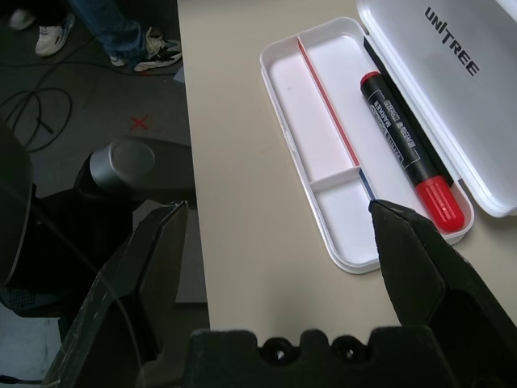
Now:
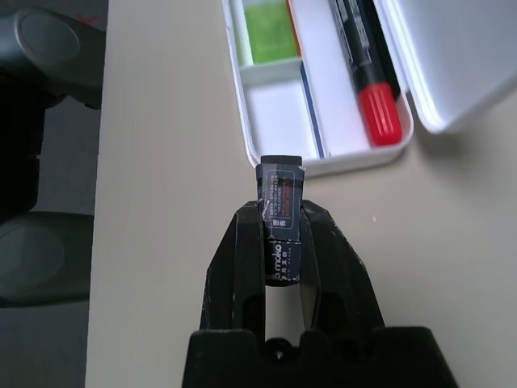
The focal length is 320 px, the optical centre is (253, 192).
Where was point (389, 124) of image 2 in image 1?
[451, 211]
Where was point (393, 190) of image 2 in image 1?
hidden
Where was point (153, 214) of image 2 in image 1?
[257, 315]
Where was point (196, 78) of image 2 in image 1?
[272, 191]
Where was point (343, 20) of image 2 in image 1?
[387, 126]
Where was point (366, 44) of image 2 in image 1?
[412, 144]
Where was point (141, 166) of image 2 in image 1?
[240, 273]
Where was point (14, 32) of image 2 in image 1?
[108, 160]
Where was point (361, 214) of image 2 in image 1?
hidden
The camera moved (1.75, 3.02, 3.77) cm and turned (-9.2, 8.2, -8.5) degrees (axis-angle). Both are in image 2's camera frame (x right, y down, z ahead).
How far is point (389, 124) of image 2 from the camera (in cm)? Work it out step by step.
Same point in image 1: (451, 211)
Lens distortion: small
Corrected for the turn = (451, 211) rotated by (9.2, -8.2, 8.5) degrees = (391, 184)
Parallax in y = 184 - 124 = 60 px
Pixels from centre = 184 - 192 = -8 px
Depth = (focal length * move down - pixels from centre * move ahead) / parallax = (320 * 3.02 - (-8) * 3.77) / 60 = (966.4 - (-30.16)) / 60 = 996.56 / 60 = 16.6 cm
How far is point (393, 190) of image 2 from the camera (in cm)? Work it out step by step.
Same point in image 1: hidden, so can't triangulate
Depth by eye ~ 16.5 cm
